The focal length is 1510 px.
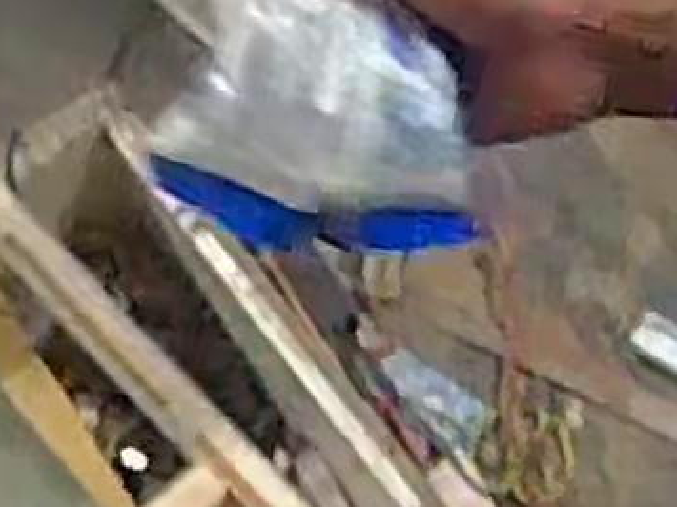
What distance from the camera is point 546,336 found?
156.4 centimetres

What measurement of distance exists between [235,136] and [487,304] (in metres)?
1.079

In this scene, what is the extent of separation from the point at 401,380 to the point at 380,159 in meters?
1.009

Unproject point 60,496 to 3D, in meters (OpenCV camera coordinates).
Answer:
(-0.121, 0.106, 0.665)

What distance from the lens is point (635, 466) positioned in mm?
1520

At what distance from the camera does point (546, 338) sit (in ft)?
5.124

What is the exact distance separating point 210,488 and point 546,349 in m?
0.972

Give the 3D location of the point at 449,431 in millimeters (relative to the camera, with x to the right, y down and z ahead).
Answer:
(110, 177, 1504)

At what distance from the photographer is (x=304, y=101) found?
495mm

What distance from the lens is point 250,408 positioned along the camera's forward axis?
4.627 ft

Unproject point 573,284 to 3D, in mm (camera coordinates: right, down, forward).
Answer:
(246, 33, 1580)

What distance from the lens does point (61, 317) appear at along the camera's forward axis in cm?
65.8

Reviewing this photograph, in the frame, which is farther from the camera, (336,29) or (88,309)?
(88,309)

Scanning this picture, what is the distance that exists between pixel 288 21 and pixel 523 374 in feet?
3.545

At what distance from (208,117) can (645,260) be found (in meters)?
1.148

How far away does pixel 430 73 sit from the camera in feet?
1.707

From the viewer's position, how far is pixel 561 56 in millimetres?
522

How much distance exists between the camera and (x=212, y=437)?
0.633 m

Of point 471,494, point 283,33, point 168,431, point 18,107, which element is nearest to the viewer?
point 283,33

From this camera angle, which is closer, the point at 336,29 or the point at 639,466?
the point at 336,29

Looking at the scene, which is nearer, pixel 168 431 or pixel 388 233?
pixel 388 233

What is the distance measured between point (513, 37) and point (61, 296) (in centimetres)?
24.7

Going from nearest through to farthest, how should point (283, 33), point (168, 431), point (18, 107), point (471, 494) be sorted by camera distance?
point (283, 33)
point (168, 431)
point (471, 494)
point (18, 107)
